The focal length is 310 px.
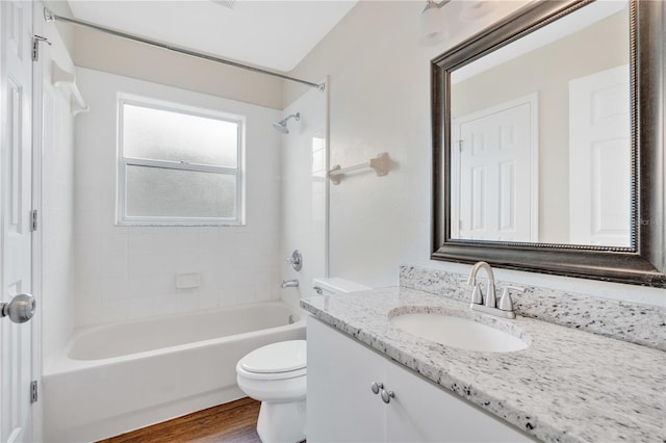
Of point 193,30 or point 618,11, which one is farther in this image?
point 193,30

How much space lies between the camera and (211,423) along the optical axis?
170 cm

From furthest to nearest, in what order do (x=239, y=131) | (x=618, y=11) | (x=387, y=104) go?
(x=239, y=131), (x=387, y=104), (x=618, y=11)

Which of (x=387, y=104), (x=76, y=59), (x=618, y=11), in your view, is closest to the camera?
(x=618, y=11)

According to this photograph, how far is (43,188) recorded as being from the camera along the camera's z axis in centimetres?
143

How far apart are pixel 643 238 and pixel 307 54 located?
7.74 feet

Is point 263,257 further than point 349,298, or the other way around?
point 263,257

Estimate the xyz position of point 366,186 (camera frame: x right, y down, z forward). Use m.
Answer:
(0.20, -0.20, 1.78)

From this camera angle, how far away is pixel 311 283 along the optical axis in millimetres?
2338

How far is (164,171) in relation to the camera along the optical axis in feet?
8.04

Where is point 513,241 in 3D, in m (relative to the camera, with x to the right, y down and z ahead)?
(0.61, 0.07, 1.04)

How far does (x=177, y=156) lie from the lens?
8.23 ft

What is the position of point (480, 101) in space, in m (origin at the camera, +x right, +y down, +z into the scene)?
(0.56, -0.46, 1.17)

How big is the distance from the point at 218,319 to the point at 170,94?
1814 millimetres

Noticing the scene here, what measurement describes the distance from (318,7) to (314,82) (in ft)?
1.65

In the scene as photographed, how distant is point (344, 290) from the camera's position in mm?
1683

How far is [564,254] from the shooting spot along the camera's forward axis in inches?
35.4

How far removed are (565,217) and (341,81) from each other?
1550 millimetres

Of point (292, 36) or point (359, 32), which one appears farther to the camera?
point (292, 36)

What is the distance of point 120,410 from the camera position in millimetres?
1575

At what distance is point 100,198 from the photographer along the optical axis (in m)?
2.14

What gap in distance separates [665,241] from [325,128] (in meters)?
1.81

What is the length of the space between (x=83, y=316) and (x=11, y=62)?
66.6 inches
